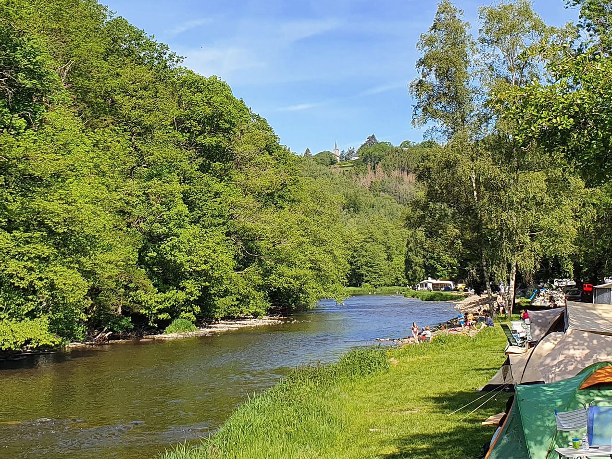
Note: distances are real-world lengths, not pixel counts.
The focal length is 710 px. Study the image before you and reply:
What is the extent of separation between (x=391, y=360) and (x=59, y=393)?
10.5m

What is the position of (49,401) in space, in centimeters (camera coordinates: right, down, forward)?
(-700, 465, 1946)

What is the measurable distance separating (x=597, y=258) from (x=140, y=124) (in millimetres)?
26653

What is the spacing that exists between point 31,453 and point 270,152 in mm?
44813

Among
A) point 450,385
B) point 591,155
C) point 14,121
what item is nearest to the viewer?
point 591,155

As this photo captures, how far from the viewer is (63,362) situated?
2712 centimetres

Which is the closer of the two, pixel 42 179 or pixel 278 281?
pixel 42 179

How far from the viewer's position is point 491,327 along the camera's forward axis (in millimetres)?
30422

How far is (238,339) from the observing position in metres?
35.1

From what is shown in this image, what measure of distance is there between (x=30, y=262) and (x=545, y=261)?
103 feet

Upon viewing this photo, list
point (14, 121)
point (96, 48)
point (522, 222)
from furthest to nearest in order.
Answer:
point (96, 48) → point (522, 222) → point (14, 121)

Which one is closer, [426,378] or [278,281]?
[426,378]

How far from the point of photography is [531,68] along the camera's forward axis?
108ft

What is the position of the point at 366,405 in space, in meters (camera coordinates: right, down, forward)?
(1.36, 3.98, 16.34)

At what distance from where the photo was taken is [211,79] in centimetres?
4546

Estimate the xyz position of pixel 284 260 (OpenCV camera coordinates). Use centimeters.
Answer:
(-137, 190, 4537)

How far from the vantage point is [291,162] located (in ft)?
199

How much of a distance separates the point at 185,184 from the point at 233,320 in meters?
9.12

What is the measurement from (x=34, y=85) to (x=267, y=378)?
572 inches

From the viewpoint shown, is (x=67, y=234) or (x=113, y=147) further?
(x=113, y=147)

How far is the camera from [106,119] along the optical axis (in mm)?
38964

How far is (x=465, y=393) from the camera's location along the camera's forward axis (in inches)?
641

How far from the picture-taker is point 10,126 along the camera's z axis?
25655 millimetres
